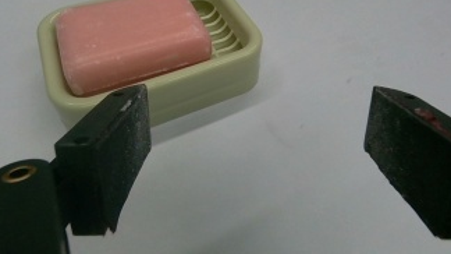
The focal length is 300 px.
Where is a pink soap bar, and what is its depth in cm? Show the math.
Position in the image: (131, 38)
Endpoints: (60, 57), (199, 19)
Size in the image = √((199 − 60)² + (57 − 19)²) = 144 px
Actual size ≈ 7.3 cm
Depth = focal length × actual size / size in the image = 300 × 7.3 / 144 = 15.2 cm
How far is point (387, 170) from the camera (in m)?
0.085
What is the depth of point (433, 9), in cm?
26.8
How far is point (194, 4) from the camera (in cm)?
22.0
